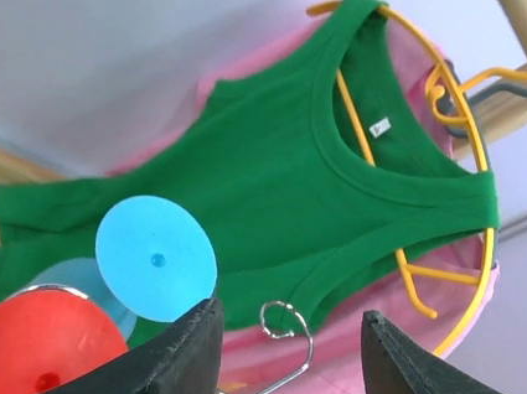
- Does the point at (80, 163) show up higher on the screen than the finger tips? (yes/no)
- yes
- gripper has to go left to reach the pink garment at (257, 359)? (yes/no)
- yes
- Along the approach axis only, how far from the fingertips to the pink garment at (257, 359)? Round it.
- 14 cm
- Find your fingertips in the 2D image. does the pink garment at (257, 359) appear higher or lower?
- lower
